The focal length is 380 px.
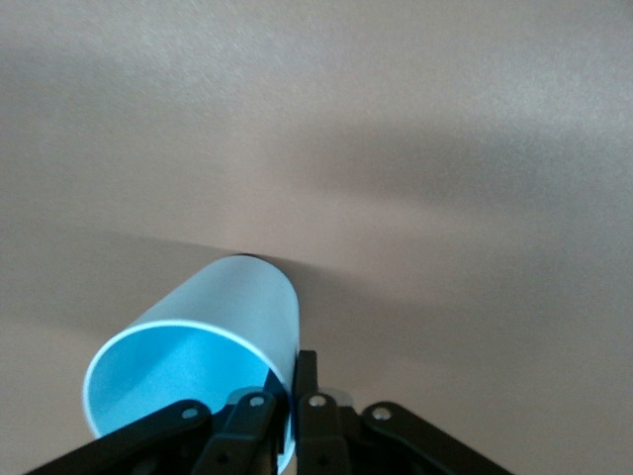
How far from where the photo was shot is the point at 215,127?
0.178 m

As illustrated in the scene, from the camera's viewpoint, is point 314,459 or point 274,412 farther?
point 274,412

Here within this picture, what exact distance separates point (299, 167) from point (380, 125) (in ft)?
0.139

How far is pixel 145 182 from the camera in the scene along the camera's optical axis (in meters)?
0.189

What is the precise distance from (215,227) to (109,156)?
0.061 metres

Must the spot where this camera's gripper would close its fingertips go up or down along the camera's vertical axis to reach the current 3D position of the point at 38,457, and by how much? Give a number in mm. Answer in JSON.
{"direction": "down", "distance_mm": 84}

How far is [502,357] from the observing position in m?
0.213

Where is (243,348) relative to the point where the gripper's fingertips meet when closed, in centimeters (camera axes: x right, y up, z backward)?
(-3.1, 0.4, -4.3)

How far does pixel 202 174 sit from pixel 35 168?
85mm

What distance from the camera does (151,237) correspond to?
0.653 ft

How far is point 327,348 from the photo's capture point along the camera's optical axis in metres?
0.217

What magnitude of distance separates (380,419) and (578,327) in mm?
155

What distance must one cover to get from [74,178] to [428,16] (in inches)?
7.17

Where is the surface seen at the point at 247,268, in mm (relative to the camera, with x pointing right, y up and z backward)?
(-34, -13, -180)

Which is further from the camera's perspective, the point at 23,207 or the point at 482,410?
the point at 482,410

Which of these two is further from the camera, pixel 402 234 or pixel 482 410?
pixel 482 410

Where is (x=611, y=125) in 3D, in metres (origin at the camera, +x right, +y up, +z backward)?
(0.130, 0.052, -0.169)

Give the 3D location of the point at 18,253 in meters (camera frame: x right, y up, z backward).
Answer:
(-0.164, -0.007, -0.206)

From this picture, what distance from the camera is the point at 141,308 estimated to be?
0.702 feet

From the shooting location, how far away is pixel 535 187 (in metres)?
0.180

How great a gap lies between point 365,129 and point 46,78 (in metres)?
0.148

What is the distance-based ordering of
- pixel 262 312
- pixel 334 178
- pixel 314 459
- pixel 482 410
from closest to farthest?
pixel 314 459 → pixel 262 312 → pixel 334 178 → pixel 482 410

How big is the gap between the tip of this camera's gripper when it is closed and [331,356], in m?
0.057

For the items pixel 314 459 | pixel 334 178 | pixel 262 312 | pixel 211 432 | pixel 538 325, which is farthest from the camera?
pixel 538 325

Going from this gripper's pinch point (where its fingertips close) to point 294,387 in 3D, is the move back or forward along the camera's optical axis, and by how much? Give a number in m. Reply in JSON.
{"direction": "back", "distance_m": 0.029}

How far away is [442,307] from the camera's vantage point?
0.670ft

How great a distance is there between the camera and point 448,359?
0.215 m
